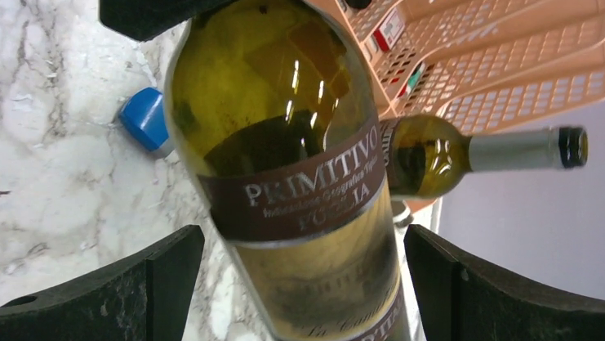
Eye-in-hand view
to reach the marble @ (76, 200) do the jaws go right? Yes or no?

no

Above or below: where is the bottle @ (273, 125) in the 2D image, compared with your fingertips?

above

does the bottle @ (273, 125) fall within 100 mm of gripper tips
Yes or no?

yes

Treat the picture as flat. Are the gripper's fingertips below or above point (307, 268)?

above

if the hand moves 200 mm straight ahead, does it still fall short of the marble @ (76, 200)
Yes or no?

no

